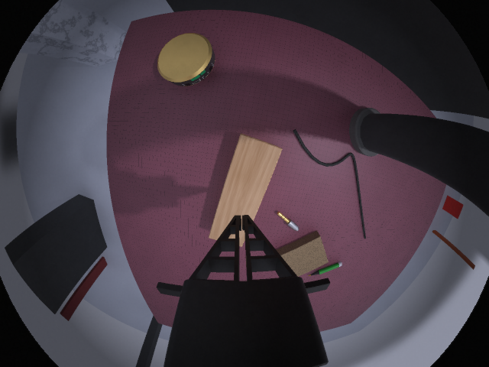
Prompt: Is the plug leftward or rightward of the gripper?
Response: right

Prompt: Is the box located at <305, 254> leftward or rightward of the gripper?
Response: right

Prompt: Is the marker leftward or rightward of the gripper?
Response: right

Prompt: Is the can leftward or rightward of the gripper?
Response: left

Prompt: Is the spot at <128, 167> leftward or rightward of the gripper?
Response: left

